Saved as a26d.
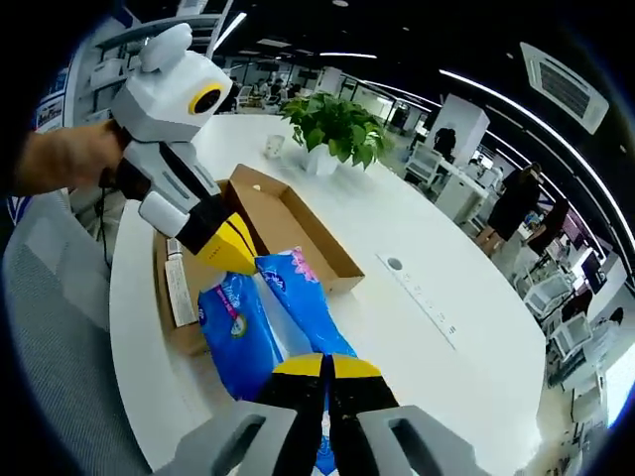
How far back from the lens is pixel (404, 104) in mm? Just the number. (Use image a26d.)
4656

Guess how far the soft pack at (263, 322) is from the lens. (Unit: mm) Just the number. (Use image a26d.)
128

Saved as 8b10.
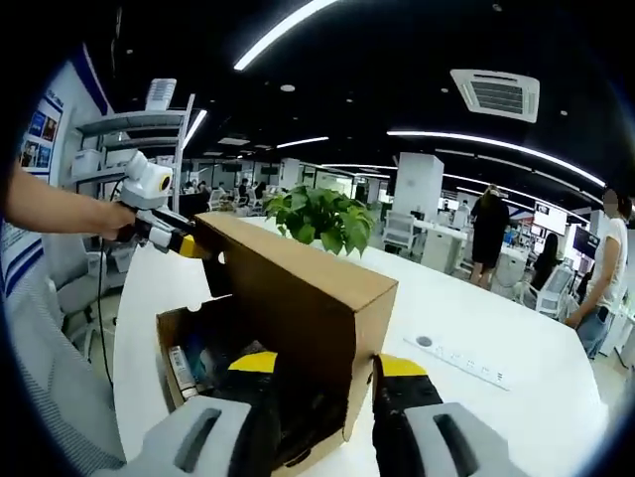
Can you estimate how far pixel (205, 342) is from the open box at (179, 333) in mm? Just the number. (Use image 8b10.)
52

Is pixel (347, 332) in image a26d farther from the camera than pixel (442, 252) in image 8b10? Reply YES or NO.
NO

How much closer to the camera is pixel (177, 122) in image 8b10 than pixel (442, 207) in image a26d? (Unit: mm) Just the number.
1253

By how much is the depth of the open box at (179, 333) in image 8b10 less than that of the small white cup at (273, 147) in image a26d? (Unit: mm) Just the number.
429

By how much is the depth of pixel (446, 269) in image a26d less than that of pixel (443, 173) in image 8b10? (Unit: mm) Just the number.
4857

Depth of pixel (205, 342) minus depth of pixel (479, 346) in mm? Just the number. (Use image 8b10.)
-92

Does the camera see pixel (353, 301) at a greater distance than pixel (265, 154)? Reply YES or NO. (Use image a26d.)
NO

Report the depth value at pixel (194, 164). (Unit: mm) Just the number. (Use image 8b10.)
4957

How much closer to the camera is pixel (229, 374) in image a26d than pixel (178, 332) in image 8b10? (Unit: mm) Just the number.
162

